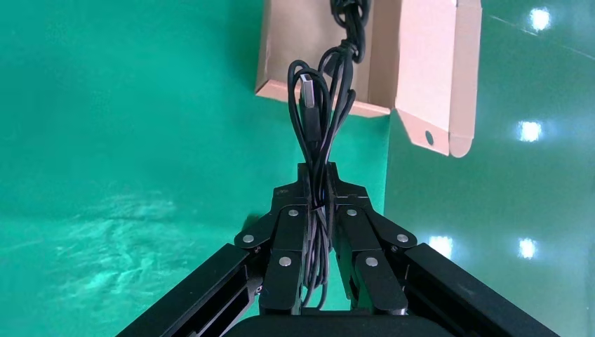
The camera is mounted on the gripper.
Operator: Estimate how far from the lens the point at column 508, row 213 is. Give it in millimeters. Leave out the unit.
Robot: 593
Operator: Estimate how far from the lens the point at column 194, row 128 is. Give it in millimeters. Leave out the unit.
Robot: 366
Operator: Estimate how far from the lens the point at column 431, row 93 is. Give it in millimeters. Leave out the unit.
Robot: 508
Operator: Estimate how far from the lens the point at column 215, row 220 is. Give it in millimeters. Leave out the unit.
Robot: 375
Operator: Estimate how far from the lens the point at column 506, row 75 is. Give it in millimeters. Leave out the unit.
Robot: 593
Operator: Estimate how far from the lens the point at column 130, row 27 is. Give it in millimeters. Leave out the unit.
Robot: 339
